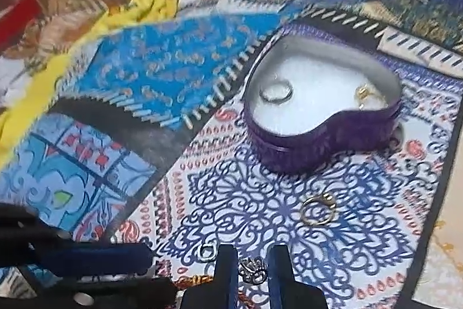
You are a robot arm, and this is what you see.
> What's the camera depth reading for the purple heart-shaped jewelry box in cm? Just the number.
20.3
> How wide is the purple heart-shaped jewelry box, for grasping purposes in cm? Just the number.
9.4
